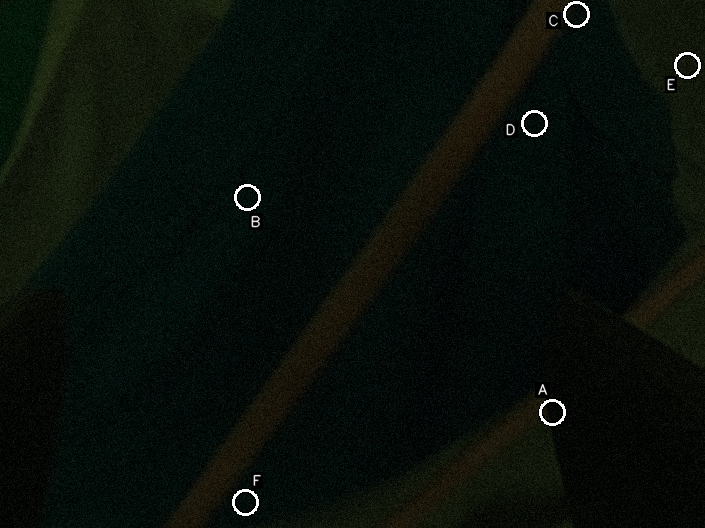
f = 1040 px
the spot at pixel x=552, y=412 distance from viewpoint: 14.8 cm
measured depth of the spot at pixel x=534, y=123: 25.9 cm
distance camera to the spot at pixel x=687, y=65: 59.8 cm
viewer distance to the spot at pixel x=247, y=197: 22.3 cm
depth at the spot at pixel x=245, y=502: 33.1 cm
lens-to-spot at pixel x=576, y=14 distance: 24.6 cm
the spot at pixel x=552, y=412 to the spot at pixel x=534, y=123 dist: 12.5 cm
